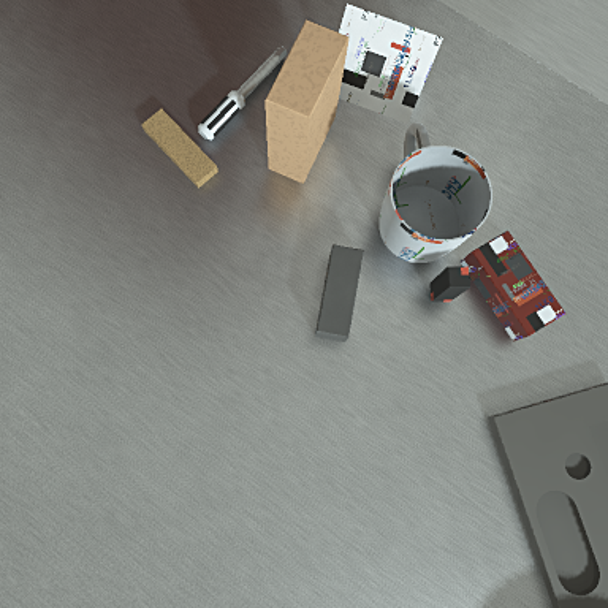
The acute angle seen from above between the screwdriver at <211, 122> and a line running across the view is 50°.
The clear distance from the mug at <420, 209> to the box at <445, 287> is 14 mm.
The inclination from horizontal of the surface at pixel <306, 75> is 0°.
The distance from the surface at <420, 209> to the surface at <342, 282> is 100 mm.
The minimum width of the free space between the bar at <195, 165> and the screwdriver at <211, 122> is 10 mm.
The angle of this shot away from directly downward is 12°.
